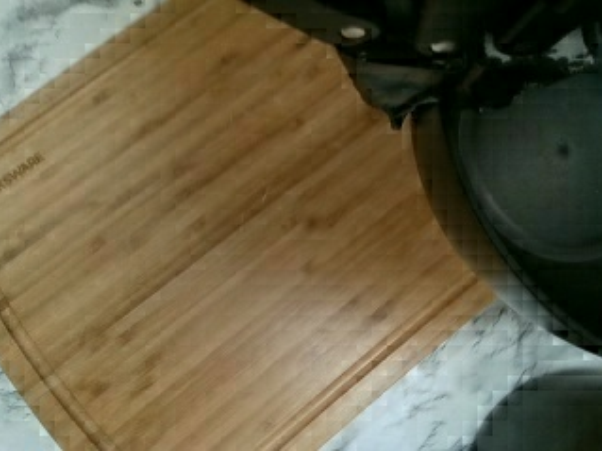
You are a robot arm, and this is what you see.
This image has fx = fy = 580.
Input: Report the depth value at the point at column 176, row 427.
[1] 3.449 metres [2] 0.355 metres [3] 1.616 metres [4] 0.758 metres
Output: 2
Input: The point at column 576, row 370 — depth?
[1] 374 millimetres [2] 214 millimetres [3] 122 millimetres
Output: 1
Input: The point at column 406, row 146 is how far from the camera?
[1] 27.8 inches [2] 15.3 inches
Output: 2
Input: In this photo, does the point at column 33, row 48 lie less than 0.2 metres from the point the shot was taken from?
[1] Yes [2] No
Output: 2
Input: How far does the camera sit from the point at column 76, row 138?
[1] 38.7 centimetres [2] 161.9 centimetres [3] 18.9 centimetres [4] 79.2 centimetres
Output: 1
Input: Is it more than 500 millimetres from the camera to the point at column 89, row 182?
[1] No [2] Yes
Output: 1
